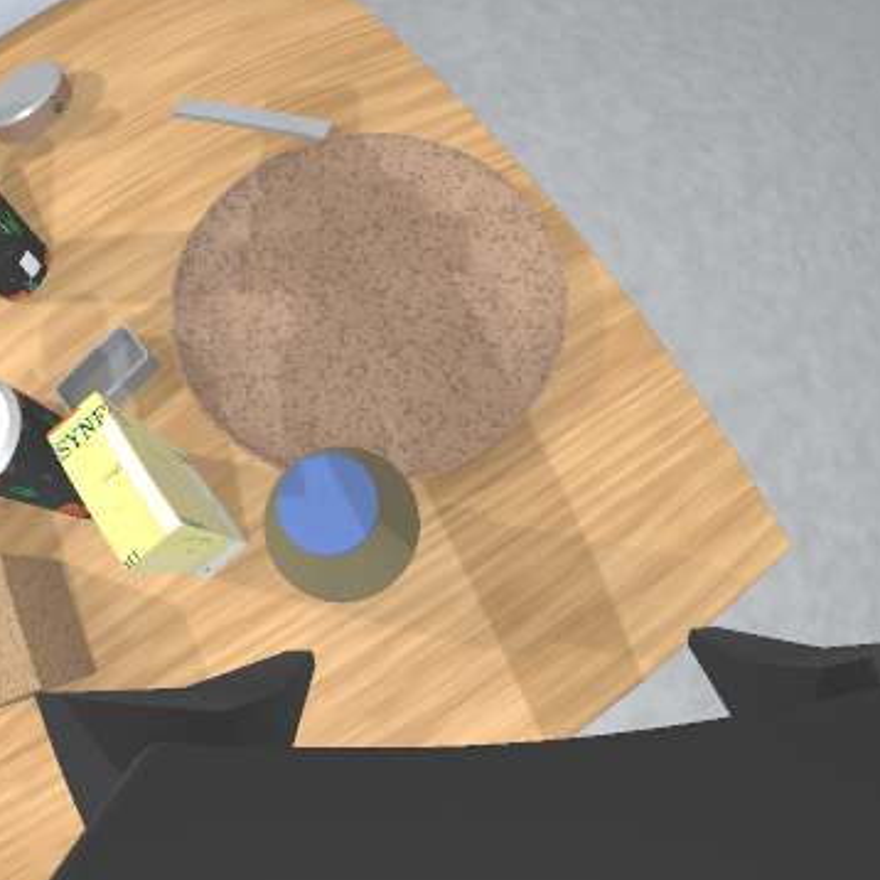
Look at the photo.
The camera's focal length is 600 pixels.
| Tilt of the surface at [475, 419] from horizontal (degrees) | 21 |
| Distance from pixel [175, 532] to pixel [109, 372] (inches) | 8 |
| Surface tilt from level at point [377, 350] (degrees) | 0 |
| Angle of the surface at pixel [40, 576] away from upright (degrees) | 0 |
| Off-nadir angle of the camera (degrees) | 15 |
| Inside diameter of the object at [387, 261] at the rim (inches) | 10 |
